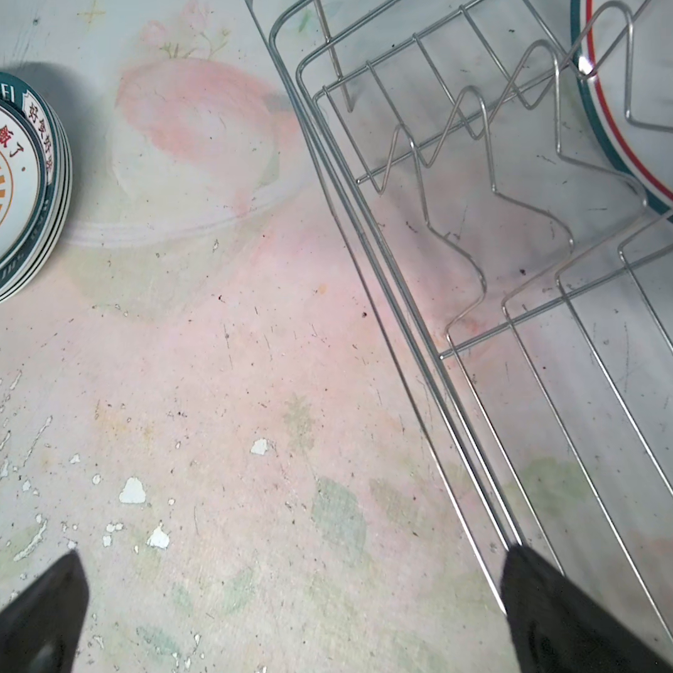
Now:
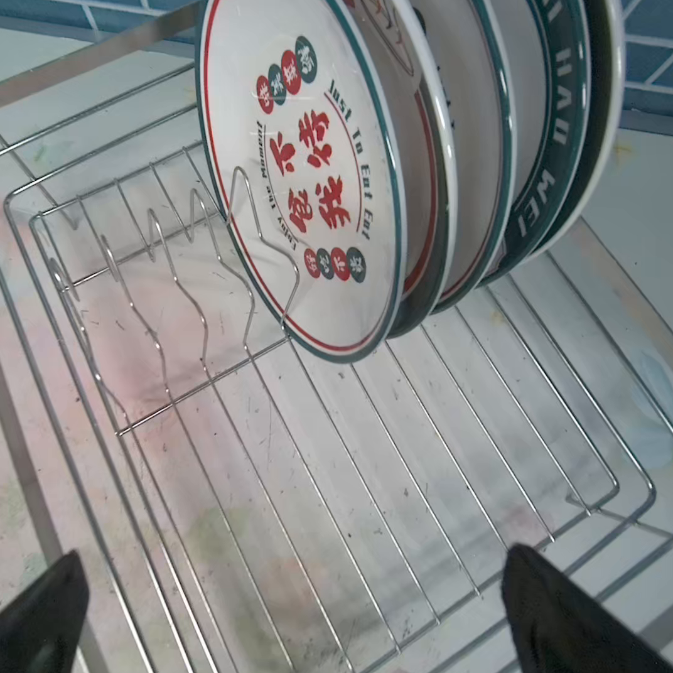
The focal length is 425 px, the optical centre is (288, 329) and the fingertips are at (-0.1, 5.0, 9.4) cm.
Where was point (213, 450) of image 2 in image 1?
[541, 387]
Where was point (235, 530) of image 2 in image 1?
[575, 490]
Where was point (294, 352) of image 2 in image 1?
out of view
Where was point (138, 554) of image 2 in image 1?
[445, 498]
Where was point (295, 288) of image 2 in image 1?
out of view
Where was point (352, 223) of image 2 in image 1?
out of view
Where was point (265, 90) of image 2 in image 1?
out of view
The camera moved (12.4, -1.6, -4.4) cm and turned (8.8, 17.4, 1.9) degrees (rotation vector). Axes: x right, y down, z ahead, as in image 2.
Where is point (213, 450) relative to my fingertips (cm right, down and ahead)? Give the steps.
Same point in image 1: (541, 387)
Lens distortion: small
With the camera's turn undone = (541, 387) rotated by (-8.8, -17.4, -1.9) degrees = (396, 439)
Shift in x = 396 − 213 = 183 px
Pixels from centre = 396 − 288 = 108 px
Depth = (focal length × move right − pixels from centre × move ahead) ÷ shift = (425 × 12.4 − 108 × (-4.4)) ÷ 183 = (5270 − (-475.2)) ÷ 183 = 5745.2 ÷ 183 = 31.4 cm
Right of the camera ≈ -5.6 cm
Down from the camera ≈ 8.4 cm
From the fingertips = (right, down, depth) − fingertips = (-5.6, 8.4, 31.4) − (-0.1, 5.0, 9.4) = (-5.5, 3.4, 22.0) cm
Between the fingers? no
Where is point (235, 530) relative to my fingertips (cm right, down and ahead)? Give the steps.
Same point in image 1: (575, 490)
Lens distortion: small
With the camera's turn undone = (575, 490) rotated by (-8.8, -17.4, -1.9) degrees = (432, 533)
Shift in x = 432 − 235 = 197 px
Pixels from centre = 432 − 288 = 144 px
Depth = (focal length × move right − pixels from centre × move ahead) ÷ shift = (425 × 12.4 − 144 × (-4.4)) ÷ 197 = (5270 − (-633.6)) ÷ 197 = 5903.6 ÷ 197 = 30.0 cm
Right of the camera ≈ -3.8 cm
Down from the camera ≈ 13.2 cm
From the fingertips = (right, down, depth) − fingertips = (-3.8, 13.2, 30.0) − (-0.1, 5.0, 9.4) = (-3.7, 8.2, 20.6) cm
Between the fingers? no
